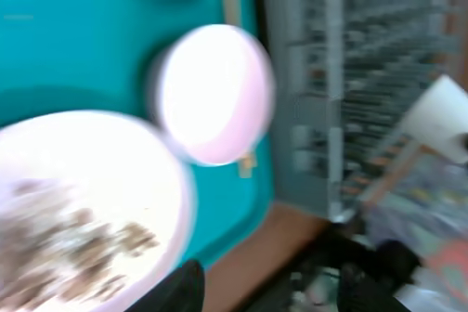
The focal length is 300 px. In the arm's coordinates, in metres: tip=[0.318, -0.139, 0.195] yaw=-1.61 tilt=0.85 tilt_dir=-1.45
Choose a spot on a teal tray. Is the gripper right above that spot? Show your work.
Teal tray: pixel (65, 52)
Where the gripper would land: (73, 153)
Offset right in the picture ≈ 0.010 m (measured parallel to the ground, though from here the point appears left of the landing spot)
Offset up in the picture ≈ 0.069 m
Picture right, in the arm's axes = (cos(yaw), sin(yaw)) = (cos(-1.61), sin(-1.61)) = (-0.039, -0.999)
Picture up, in the arm's axes = (-sin(yaw), cos(yaw)) = (0.999, -0.039)
Move = offset right × picture right + offset up × picture up = 0.010 × (-0.039, -0.999) + 0.069 × (0.999, -0.039) = (0.069, -0.013) m
Target = tip + move = (0.318, -0.139) + (0.069, -0.013) = (0.387, -0.152) m
Distance to move = √(0.069² + (-0.013)²) = 0.070 m
Lined up (within 0.02 m)? 0.070 ≥ 0.02, so no
